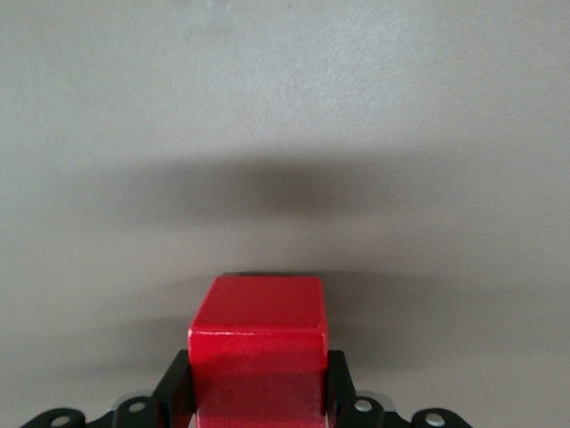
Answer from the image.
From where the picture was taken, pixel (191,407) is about 15 cm away.
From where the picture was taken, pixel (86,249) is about 18 cm away.
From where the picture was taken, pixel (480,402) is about 20 cm away.
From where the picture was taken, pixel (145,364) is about 20 cm away.
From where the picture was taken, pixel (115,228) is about 18 cm away.
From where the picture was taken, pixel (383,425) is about 11 cm away.
